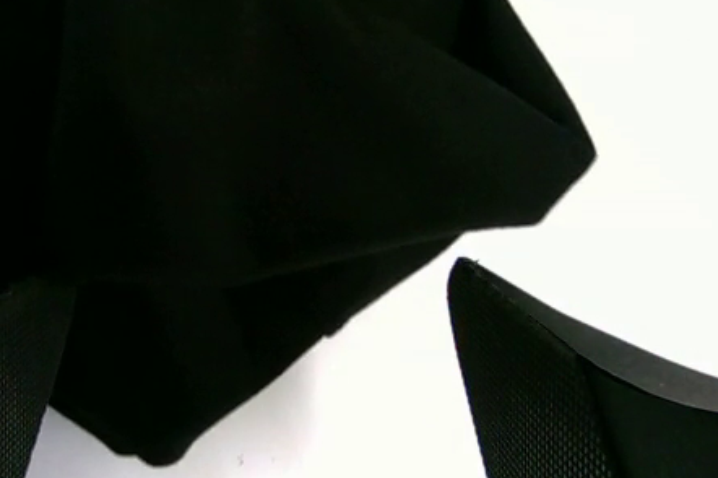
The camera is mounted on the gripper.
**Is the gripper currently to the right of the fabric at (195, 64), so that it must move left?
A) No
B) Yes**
B

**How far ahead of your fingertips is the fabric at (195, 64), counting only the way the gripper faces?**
1.4cm

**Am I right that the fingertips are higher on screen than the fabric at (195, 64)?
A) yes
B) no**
B

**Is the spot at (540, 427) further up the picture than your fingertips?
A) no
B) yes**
A

